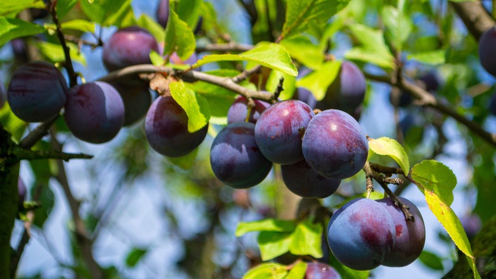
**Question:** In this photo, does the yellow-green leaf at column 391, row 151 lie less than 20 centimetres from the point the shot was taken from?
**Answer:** no

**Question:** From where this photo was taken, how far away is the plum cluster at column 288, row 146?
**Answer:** 47.3 centimetres

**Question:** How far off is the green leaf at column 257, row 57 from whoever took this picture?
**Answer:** 49.9 centimetres

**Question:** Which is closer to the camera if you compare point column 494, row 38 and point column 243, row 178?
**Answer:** point column 243, row 178

